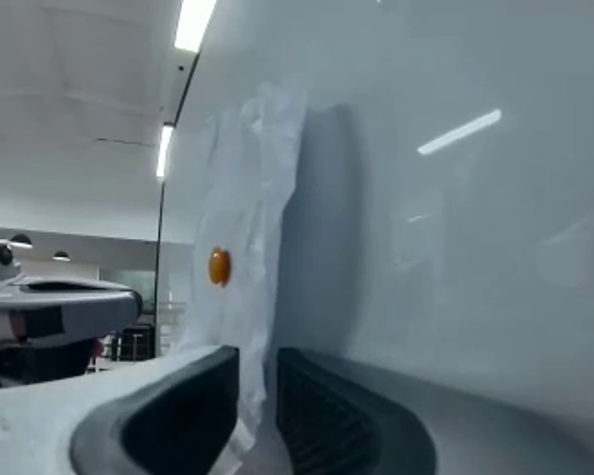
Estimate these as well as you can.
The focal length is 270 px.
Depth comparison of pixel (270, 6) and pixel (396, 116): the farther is pixel (270, 6).
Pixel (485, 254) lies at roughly two inches from the camera.
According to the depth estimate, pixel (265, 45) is seven inches from the camera.
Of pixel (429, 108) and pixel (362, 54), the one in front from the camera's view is pixel (429, 108).
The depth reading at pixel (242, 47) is nine inches.
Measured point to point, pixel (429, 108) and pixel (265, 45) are six inches apart.
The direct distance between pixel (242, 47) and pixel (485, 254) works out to eleven inches.
